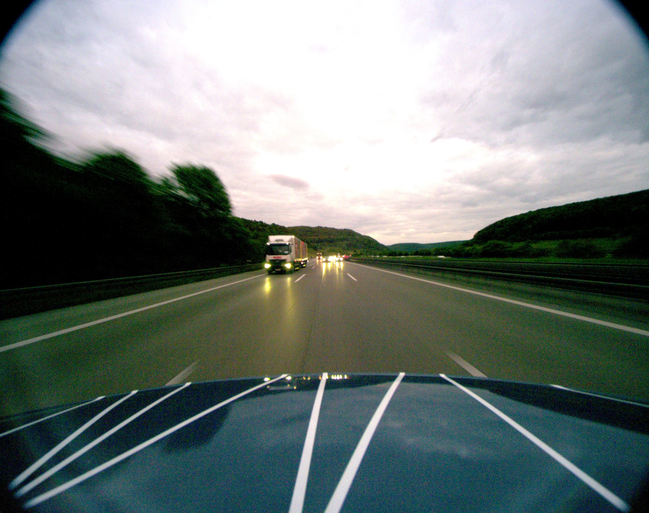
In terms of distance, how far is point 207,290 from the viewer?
12168 mm

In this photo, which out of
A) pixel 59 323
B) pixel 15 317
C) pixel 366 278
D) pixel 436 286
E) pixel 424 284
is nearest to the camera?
pixel 59 323

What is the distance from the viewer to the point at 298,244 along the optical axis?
25117 millimetres

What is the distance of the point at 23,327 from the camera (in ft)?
19.7

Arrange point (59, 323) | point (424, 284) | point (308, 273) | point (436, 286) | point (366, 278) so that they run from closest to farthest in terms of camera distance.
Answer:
1. point (59, 323)
2. point (436, 286)
3. point (424, 284)
4. point (366, 278)
5. point (308, 273)

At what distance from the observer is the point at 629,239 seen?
158ft

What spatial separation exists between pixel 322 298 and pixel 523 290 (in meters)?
7.67

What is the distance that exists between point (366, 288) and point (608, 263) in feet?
98.2

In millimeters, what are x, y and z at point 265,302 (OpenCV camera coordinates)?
(-2270, 1627, 8612)

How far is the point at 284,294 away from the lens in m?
10.2

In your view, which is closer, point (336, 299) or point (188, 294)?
point (336, 299)

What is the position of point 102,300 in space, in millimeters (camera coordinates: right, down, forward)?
(-9430, 1744, 9634)

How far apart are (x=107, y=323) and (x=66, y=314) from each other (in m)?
2.46

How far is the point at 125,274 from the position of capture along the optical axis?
14679 millimetres

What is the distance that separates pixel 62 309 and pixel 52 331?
3.40 meters

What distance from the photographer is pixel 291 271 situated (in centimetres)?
2130

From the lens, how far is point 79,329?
18.7 ft

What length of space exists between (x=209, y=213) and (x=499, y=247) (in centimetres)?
8328

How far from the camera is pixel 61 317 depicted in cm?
689

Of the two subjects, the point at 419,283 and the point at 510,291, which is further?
the point at 419,283

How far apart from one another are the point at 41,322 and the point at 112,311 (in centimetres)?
146

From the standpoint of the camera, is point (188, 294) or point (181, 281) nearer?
point (188, 294)

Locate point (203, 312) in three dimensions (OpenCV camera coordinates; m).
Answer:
(-3.87, 1.68, 7.18)
